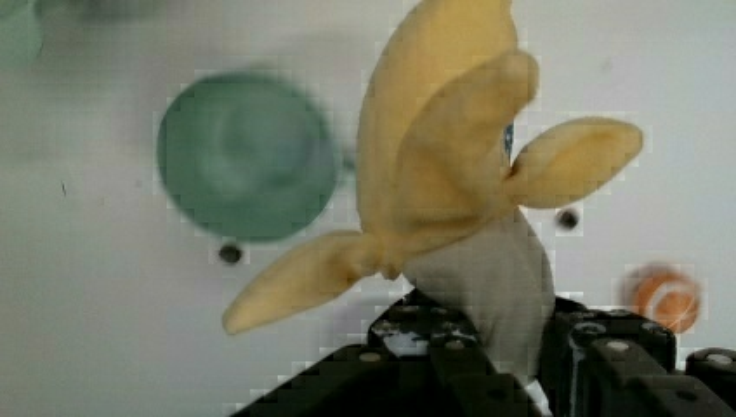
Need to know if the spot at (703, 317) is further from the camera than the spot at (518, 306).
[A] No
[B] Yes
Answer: B
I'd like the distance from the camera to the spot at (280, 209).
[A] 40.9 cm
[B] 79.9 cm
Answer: A
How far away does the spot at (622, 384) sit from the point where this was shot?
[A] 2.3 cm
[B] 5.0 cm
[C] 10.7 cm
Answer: C
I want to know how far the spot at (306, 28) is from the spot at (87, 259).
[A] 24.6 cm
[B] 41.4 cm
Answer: A
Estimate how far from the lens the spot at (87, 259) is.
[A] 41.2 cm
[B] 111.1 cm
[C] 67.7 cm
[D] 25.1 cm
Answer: A
